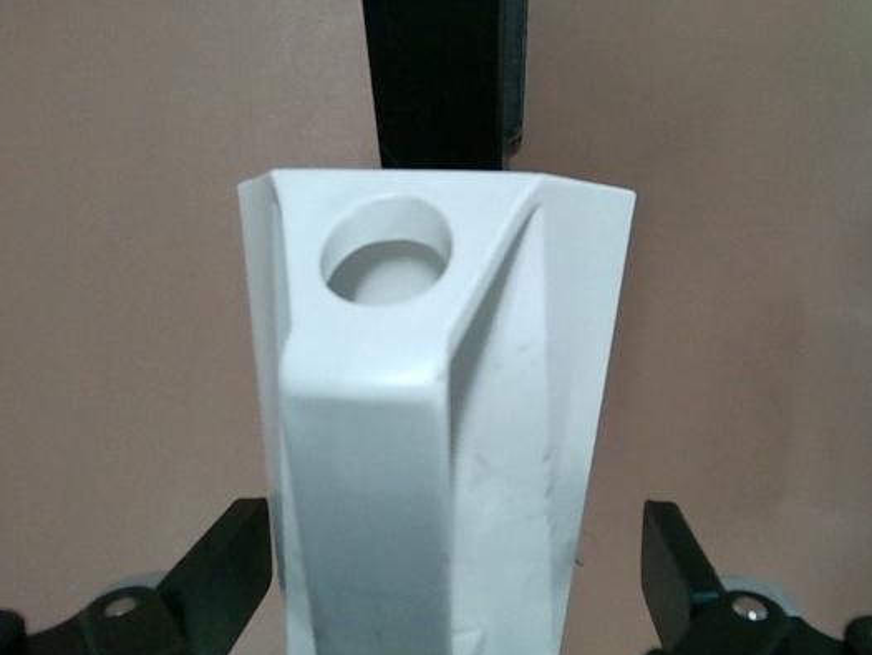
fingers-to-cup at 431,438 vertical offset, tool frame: 1.7 inches up
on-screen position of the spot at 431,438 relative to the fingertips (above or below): above
